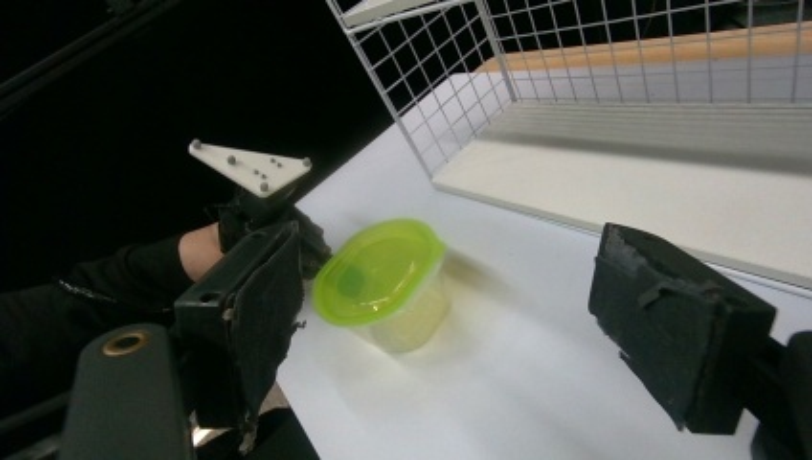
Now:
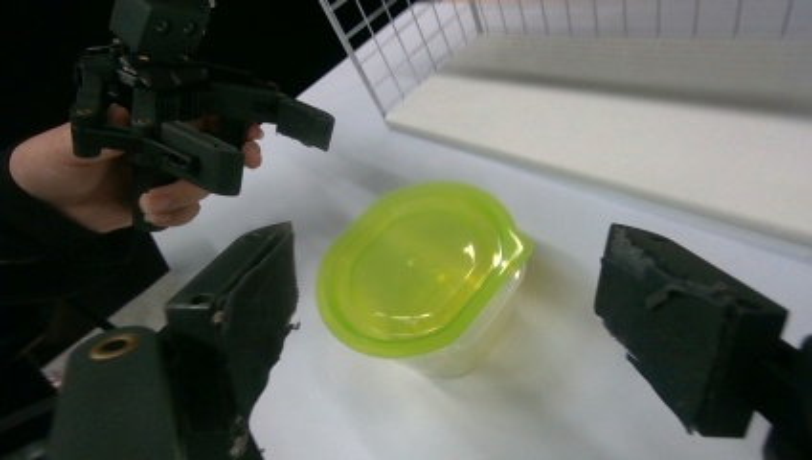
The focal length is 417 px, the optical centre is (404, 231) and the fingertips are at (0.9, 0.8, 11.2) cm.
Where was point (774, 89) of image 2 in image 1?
[786, 149]
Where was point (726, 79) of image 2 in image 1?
[742, 140]
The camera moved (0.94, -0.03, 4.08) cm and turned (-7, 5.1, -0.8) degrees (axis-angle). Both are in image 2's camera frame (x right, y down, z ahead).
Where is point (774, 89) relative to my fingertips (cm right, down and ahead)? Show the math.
Match in image 1: (786, 149)
Lens distortion: small
Corrected for the turn = (786, 149) rotated by (7, -5.1, 0.8) degrees = (734, 108)
Parallax in x = 734 - 774 = -40 px
Pixels from centre = 734 - 404 = 330 px
Depth = (focal length * move right - pixels from centre * move ahead) / parallax = (417 * 0.94 - 330 * 4.08) / (-40) = (391.98 - 1346.4) / (-40) = -954.42 / (-40) = 23.9 cm
Right of the camera ≈ 21.4 cm
Down from the camera ≈ -8.2 cm
From the fingertips = (right, down, depth) - fingertips = (21.4, -8.2, 23.9) - (0.9, 0.8, 11.2) = (20.5, -9.0, 12.7) cm
Between the fingers? no
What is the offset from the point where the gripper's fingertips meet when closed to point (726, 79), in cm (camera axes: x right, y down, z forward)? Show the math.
Match in image 1: (742, 140)
Lens distortion: small
Corrected for the turn = (742, 140) rotated by (7, -5.1, 0.8) degrees = (696, 97)
Parallax in x = 696 - 726 = -30 px
Pixels from centre = 696 - 404 = 292 px
Depth = (focal length * move right - pixels from centre * move ahead) / parallax = (417 * 0.94 - 292 * 4.08) / (-30) = (391.98 - 1191.36) / (-30) = -799.38 / (-30) = 26.6 cm
Right of the camera ≈ 20.8 cm
Down from the camera ≈ -9.8 cm
From the fingertips = (right, down, depth) - fingertips = (20.8, -9.8, 26.6) - (0.9, 0.8, 11.2) = (19.9, -10.6, 15.4) cm
Between the fingers? no
